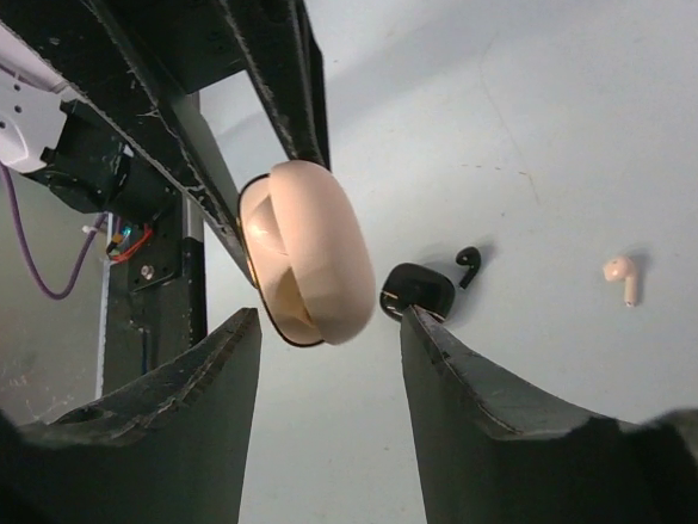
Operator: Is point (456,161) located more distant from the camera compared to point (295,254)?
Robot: yes
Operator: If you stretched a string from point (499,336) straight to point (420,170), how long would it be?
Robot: 0.154 m
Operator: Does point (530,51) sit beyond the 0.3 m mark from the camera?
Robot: yes
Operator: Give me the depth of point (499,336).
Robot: 0.358 m
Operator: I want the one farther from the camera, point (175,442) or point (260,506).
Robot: point (260,506)
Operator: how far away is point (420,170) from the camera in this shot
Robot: 0.431 m
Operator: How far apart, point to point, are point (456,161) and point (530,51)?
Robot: 0.109 m
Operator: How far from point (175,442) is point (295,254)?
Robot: 0.070 m
